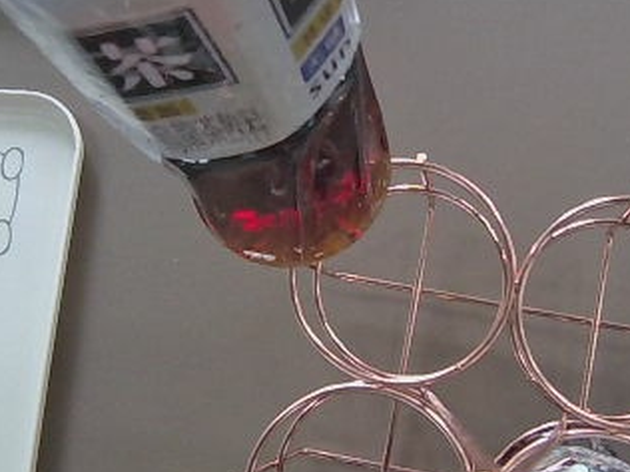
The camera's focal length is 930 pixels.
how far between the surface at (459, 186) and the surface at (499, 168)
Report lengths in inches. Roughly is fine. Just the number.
1
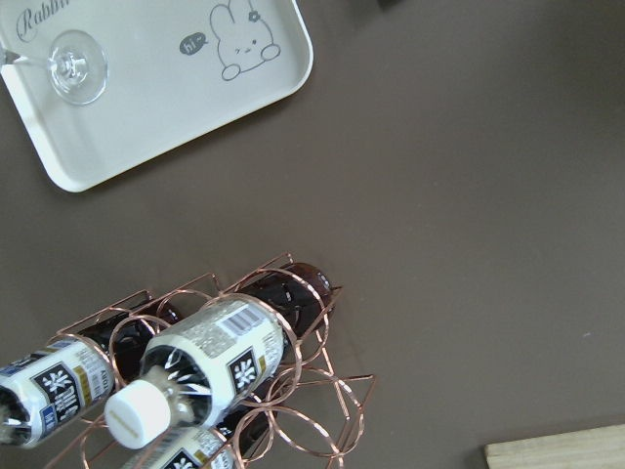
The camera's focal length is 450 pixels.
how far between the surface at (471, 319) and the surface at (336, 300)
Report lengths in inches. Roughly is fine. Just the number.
5
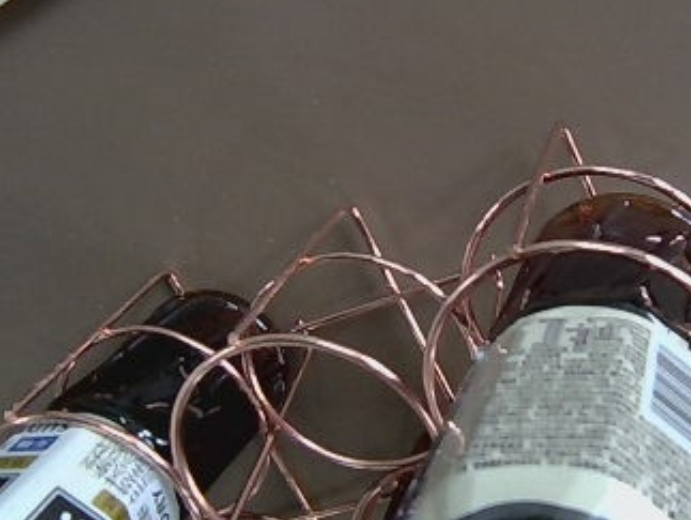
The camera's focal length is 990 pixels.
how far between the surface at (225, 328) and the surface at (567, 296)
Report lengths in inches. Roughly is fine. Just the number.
7
